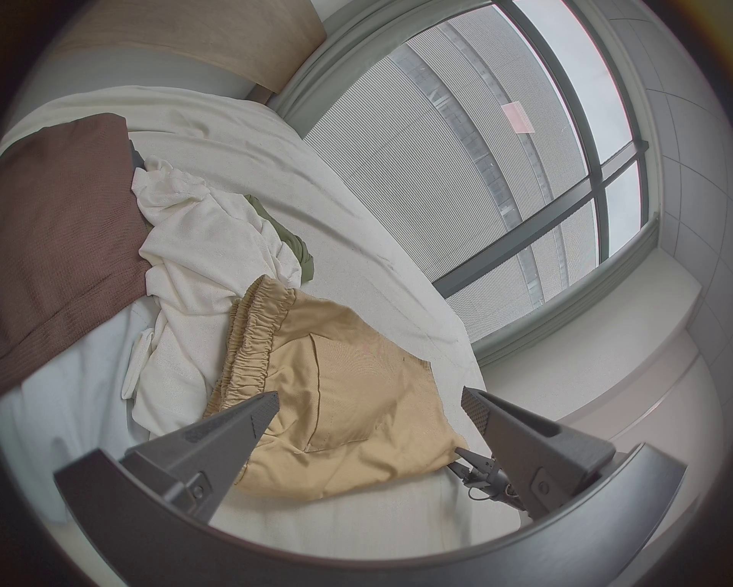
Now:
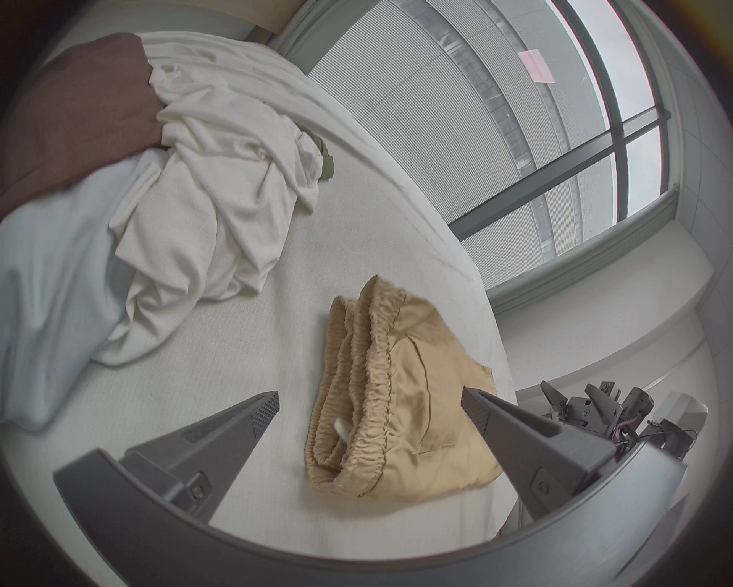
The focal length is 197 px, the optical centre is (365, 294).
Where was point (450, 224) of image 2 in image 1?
[437, 279]
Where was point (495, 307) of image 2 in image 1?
[482, 358]
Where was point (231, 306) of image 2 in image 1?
hidden
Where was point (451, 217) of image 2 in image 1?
[439, 273]
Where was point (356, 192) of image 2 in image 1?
[339, 282]
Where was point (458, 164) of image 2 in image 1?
[446, 222]
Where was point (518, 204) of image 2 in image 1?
[504, 258]
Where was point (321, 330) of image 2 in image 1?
hidden
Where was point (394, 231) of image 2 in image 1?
[374, 315]
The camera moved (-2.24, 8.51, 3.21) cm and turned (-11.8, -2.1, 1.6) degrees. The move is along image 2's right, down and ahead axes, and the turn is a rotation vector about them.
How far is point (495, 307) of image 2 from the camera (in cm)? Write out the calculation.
Match in image 1: (482, 358)
Lens distortion: too large to triangulate
Estimated depth ≈ 168.9 cm
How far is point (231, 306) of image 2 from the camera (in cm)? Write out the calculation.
Match in image 1: hidden, so can't triangulate
Estimated depth ≈ 11.9 cm
